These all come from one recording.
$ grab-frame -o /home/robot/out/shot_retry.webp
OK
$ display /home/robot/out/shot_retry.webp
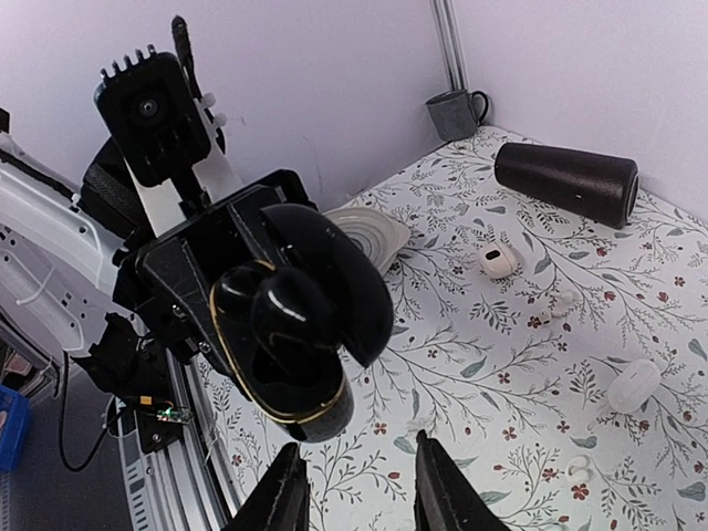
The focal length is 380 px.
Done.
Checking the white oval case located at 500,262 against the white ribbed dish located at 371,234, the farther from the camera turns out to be the white ribbed dish.
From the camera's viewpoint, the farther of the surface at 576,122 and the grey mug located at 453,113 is the grey mug located at 453,113.
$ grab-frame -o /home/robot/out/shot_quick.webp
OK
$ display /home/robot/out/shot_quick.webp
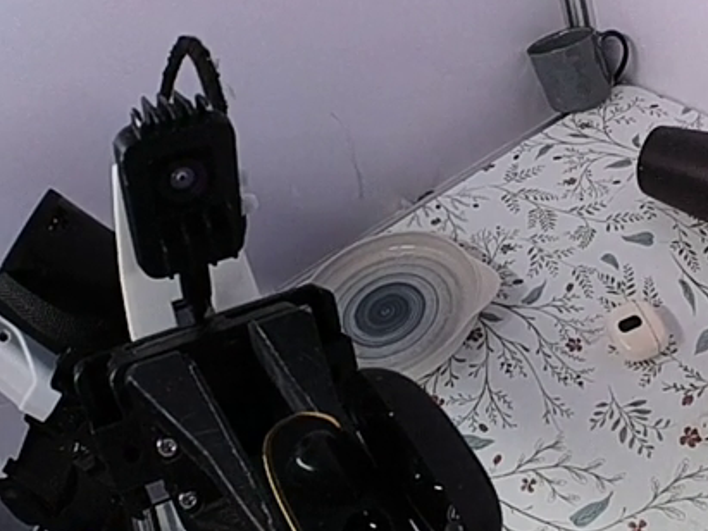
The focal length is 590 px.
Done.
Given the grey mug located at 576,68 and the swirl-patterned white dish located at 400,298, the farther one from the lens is the grey mug.
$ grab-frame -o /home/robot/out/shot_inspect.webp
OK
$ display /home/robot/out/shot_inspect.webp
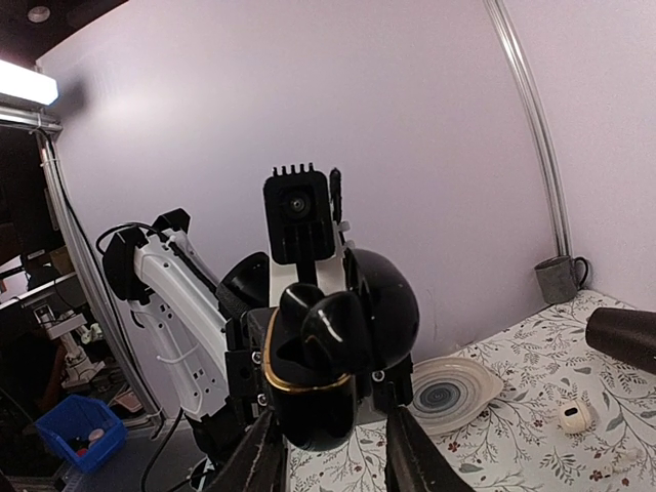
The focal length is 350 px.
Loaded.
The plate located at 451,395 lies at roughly 20in from the camera.
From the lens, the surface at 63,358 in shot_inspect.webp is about 41in away.
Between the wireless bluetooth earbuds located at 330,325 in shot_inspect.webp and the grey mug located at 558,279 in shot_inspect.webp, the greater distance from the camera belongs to the grey mug.
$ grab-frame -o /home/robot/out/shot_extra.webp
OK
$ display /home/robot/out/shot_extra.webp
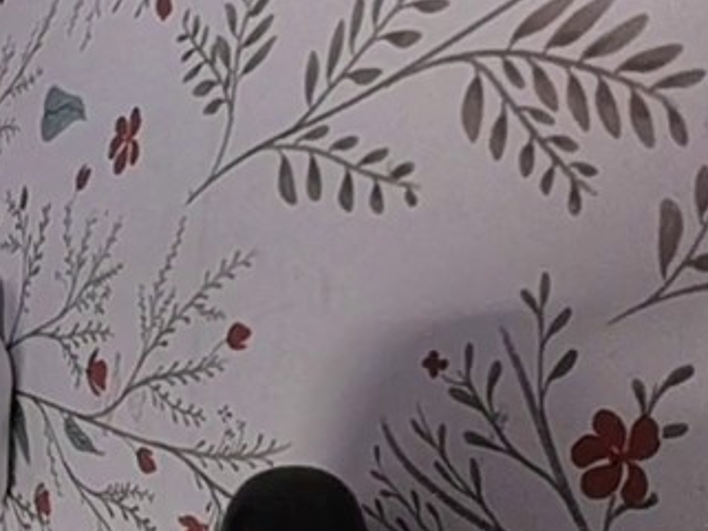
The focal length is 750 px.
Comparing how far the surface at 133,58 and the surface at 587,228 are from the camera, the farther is the surface at 133,58.
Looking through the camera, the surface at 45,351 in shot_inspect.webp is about 42in away.
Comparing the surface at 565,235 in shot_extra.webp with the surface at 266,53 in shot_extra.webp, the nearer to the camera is the surface at 565,235 in shot_extra.webp.
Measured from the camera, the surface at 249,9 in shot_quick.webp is 21in away.
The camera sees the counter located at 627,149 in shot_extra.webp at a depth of 4in.
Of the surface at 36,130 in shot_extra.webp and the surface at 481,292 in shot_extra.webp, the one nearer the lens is the surface at 481,292 in shot_extra.webp.
